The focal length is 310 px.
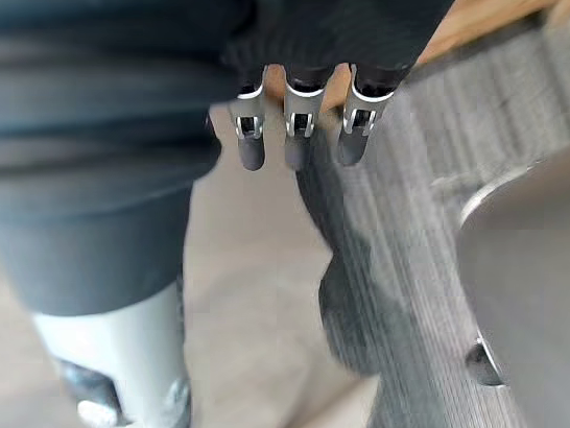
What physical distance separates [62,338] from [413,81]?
713 millimetres

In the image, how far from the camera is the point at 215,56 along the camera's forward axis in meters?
0.056

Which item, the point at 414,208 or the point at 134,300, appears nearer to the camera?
the point at 134,300

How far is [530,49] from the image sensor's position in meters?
0.574

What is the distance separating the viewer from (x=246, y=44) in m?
0.066

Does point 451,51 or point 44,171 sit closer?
point 44,171

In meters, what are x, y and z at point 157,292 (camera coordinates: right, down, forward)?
(-0.034, 0.021, 0.081)

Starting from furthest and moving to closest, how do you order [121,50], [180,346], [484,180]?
[484,180] > [180,346] > [121,50]

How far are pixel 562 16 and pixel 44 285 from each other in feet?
2.585

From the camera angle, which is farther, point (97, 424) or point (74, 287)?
point (97, 424)

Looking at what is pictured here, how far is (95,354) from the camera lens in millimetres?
82

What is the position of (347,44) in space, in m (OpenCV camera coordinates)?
(0.014, -0.037, 0.072)

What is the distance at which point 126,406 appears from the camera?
92 millimetres

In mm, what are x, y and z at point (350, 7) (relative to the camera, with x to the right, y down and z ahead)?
(12, -40, 63)

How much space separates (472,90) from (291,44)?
66.2 cm

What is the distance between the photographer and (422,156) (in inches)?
24.51

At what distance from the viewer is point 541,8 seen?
56.4 cm

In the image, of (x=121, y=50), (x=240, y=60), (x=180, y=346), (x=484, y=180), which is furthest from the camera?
(x=484, y=180)

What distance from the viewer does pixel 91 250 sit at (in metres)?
0.059

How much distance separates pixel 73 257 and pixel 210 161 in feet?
0.106

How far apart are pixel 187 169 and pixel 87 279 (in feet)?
0.101

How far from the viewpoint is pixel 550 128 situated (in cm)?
54.3

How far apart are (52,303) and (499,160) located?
66.3 cm
